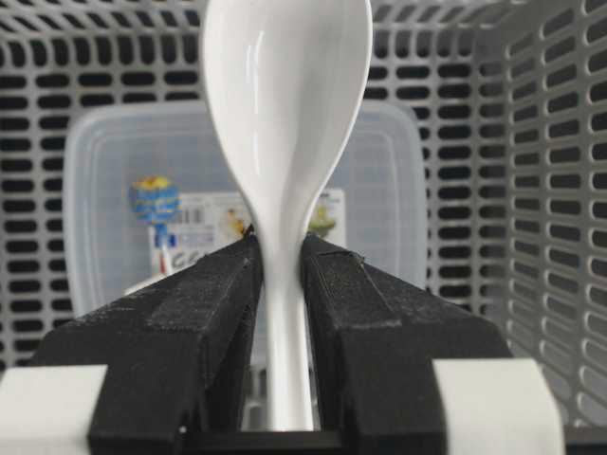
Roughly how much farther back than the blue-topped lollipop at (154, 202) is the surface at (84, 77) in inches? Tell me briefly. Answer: Around 4.0 in, I think.
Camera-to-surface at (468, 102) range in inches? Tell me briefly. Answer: Around 17.0 in.
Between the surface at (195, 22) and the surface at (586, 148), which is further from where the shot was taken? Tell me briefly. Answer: Looks like the surface at (195, 22).
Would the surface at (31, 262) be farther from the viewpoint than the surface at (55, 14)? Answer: Yes.
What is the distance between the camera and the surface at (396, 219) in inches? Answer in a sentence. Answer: It's about 14.0 in away.
